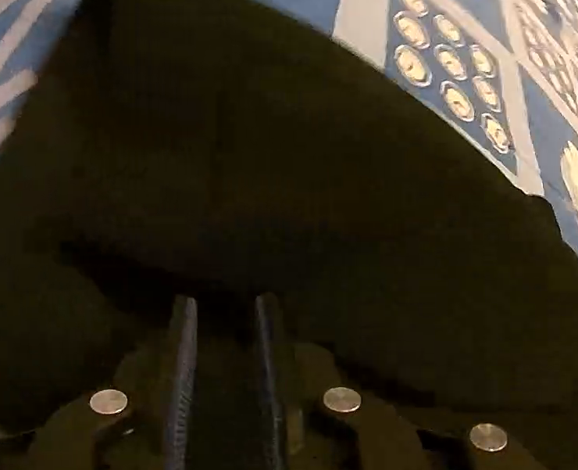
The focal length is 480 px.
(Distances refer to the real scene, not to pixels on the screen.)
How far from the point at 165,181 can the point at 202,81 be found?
4.4 cm

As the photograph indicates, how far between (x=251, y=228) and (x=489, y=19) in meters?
0.458

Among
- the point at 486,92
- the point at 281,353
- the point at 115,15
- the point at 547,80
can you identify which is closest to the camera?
the point at 281,353

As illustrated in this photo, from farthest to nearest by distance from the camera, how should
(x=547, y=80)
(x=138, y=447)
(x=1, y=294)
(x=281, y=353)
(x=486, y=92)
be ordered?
(x=547, y=80) → (x=486, y=92) → (x=1, y=294) → (x=281, y=353) → (x=138, y=447)

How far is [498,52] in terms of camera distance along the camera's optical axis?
44.4 cm

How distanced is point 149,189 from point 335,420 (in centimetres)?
10.4

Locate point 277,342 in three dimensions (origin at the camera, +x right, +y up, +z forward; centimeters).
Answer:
(-0.2, -2.2, 9.8)

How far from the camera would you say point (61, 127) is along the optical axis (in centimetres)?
14.8

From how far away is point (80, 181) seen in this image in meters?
0.143

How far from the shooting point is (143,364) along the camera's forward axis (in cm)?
8.9

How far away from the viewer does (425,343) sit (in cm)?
19.9

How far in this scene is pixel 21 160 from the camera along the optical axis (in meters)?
0.138

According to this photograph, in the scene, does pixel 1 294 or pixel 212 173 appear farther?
pixel 212 173

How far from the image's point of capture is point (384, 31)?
313 mm

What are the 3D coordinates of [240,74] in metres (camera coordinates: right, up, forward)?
(-0.018, 0.063, 0.180)

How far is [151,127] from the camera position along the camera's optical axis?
16.2 centimetres

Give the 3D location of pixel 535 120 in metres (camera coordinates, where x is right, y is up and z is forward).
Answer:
(0.251, 0.107, 0.428)

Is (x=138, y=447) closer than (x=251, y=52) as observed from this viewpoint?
Yes

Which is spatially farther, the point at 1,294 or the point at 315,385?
the point at 1,294

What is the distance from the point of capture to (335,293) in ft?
0.600

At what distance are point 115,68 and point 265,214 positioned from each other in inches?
3.07

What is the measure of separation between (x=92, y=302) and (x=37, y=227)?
0.029m

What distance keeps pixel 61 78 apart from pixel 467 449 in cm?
16.9
